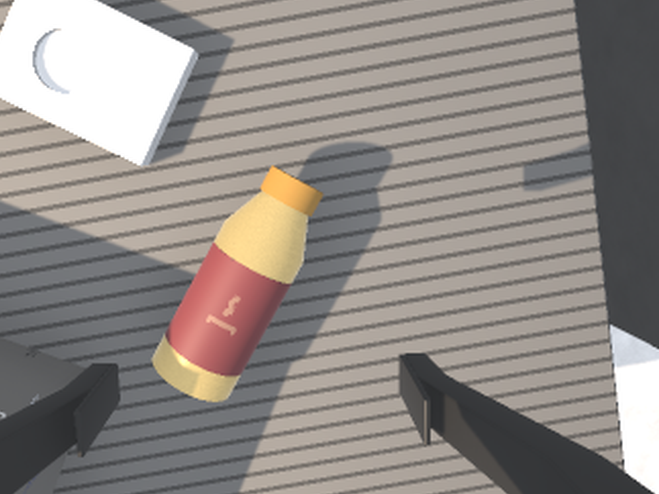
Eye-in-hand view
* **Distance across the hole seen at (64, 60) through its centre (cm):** 3.2
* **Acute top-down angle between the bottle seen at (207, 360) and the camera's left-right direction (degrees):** 61
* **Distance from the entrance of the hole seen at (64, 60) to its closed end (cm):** 0.4
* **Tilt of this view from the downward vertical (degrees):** 11
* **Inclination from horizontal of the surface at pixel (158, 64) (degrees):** 0
